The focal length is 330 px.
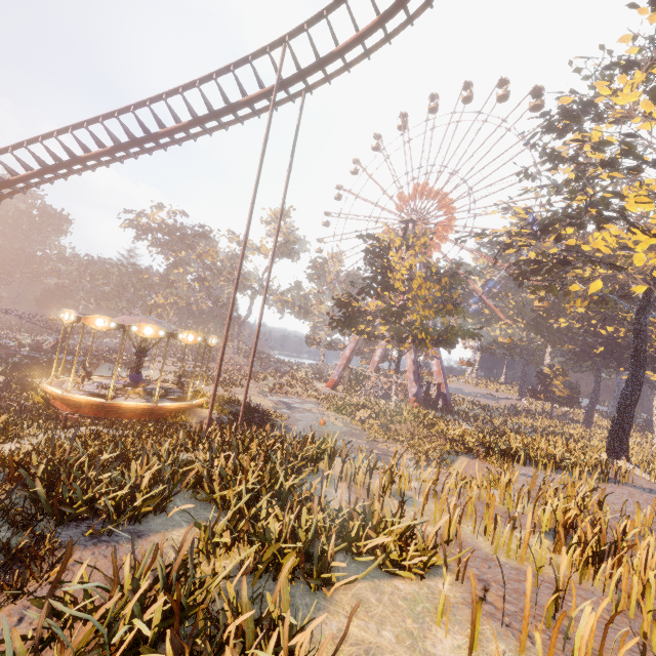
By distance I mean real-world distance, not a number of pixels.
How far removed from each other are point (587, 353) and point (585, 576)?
2055 inches

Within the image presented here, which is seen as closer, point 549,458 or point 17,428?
point 17,428

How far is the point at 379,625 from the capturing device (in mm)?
5059

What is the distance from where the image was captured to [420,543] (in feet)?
21.8

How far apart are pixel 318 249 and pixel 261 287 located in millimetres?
14175

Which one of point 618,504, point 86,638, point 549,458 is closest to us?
point 86,638

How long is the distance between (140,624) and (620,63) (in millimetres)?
33672

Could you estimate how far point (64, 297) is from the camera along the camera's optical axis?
66562mm

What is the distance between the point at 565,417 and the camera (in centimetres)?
5222

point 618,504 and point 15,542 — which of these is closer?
point 15,542

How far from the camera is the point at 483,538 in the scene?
8.51 metres

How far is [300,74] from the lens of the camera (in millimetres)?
13602

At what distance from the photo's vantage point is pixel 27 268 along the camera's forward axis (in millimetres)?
69750

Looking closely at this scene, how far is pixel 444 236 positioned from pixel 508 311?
25.8 meters

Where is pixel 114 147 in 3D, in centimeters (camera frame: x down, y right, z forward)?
(-899, -1062, 1630)

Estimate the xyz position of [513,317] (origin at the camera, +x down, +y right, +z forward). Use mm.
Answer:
(-2019, 34707, 61531)

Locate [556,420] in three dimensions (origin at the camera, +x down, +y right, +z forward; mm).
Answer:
(13911, 34201, 49188)

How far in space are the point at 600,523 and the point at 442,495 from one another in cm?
523

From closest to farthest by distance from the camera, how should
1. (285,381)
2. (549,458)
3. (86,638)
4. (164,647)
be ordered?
(86,638) < (164,647) < (549,458) < (285,381)

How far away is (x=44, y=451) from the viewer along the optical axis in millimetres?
7996

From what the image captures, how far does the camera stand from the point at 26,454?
25.3ft

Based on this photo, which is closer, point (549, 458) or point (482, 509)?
point (482, 509)

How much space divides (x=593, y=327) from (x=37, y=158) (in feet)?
192
